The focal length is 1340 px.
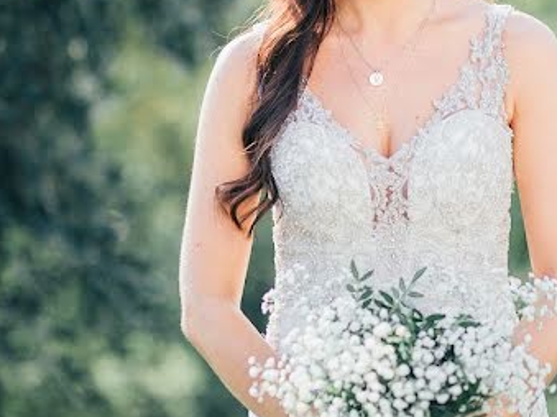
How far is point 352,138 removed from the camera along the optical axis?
9.66 feet

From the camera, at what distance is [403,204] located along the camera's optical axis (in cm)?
293

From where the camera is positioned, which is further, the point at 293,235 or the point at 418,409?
the point at 293,235

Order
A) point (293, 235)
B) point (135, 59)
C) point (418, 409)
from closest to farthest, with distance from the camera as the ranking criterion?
1. point (418, 409)
2. point (293, 235)
3. point (135, 59)

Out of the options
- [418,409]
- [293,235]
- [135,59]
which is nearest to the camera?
[418,409]

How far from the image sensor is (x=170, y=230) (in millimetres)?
10625

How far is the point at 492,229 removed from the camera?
9.82 ft

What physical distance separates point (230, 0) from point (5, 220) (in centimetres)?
171

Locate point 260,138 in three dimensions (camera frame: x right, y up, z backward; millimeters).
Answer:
(-40, 155, -2966)

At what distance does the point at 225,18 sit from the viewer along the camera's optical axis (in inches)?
265

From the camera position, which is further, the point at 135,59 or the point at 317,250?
the point at 135,59

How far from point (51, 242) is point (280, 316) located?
3057 mm

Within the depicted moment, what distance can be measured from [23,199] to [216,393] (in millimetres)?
6413

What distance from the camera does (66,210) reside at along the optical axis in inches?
241

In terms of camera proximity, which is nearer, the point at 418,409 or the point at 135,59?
the point at 418,409

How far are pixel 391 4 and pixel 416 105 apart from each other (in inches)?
10.2

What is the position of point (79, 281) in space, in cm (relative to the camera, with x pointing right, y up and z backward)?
(-92, -33, -636)

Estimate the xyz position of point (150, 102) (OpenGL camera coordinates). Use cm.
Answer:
(-107, 90, -1134)

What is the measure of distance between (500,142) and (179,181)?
350 inches

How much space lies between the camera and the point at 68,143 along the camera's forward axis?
6.31 metres

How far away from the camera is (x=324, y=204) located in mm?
2924

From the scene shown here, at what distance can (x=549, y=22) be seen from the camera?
11406mm

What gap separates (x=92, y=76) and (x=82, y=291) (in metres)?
1.02
